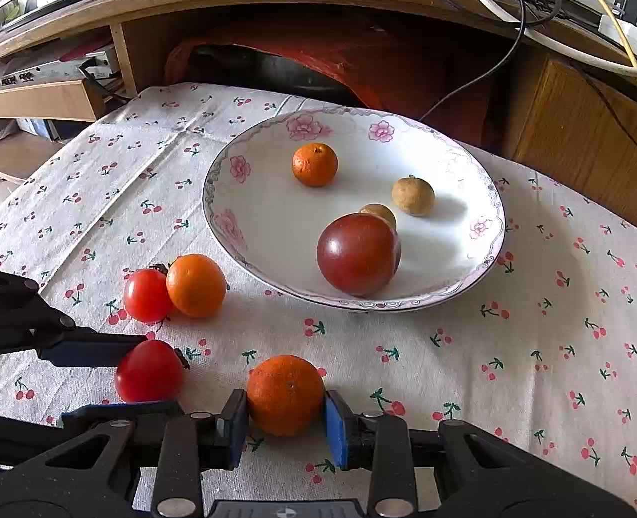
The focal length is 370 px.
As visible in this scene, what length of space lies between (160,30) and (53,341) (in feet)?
1.245

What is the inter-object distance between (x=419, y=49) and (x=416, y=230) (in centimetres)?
25.3

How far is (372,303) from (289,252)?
0.225 ft

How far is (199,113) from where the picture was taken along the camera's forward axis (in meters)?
0.330

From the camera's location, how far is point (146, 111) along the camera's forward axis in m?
0.338

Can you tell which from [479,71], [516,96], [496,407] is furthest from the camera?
[479,71]

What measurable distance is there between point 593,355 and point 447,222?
0.129 m

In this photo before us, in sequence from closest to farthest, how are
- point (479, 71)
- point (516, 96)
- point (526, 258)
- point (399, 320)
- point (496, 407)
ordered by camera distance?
point (496, 407) < point (399, 320) < point (526, 258) < point (516, 96) < point (479, 71)

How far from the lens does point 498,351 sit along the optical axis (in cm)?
18.2

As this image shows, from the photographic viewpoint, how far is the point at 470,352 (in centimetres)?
18.2

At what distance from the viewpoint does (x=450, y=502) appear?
0.053m

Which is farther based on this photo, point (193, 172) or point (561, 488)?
point (193, 172)

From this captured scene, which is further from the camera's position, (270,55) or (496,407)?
(270,55)

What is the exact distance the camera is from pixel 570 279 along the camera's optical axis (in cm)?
21.4

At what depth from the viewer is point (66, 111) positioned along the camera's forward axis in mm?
347

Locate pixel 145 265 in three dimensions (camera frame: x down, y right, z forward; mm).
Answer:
(2, -108, 215)

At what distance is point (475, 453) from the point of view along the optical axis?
7.7cm

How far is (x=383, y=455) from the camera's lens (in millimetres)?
75

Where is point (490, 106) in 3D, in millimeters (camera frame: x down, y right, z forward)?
(-188, 207, 386)

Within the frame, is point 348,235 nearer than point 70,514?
No

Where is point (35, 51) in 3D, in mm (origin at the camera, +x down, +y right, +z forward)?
(-395, -479, 434)

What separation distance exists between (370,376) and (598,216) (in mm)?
240

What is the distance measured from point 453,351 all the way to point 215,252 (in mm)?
151
